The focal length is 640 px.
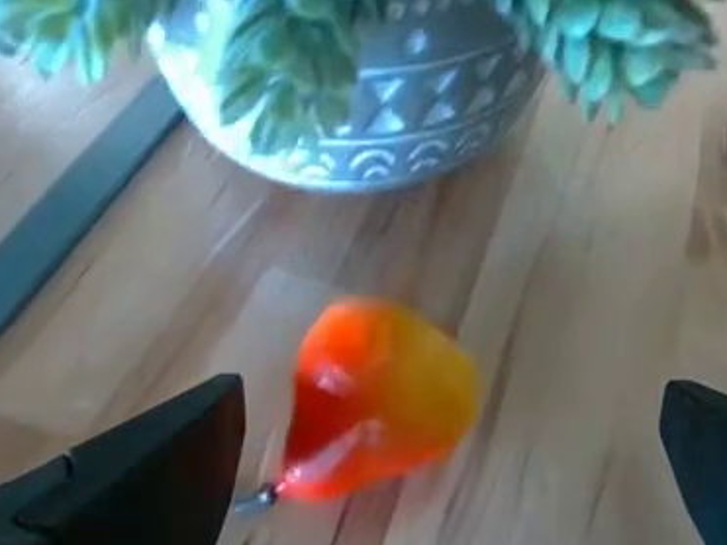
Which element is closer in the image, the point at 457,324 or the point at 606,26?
the point at 606,26

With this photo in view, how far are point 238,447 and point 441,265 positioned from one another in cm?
6.1

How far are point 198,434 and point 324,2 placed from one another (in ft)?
0.191

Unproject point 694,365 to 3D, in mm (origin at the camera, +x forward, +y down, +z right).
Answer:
(125, 19, 68)

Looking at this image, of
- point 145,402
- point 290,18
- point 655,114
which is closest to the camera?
point 290,18

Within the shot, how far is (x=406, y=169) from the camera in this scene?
0.433ft

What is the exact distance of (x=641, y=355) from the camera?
0.414ft

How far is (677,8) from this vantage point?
0.266 ft

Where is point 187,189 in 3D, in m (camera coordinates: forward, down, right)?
(0.154, -0.020, -0.042)

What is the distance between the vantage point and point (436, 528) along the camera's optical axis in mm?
106

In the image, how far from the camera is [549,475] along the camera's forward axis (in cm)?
11.2

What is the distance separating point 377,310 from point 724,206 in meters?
0.102

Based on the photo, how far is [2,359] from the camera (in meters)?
0.127

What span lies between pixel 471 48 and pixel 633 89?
36mm

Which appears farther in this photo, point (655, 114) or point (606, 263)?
point (655, 114)

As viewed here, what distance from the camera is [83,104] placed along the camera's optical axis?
6.80 inches

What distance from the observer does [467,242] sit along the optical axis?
0.144 metres
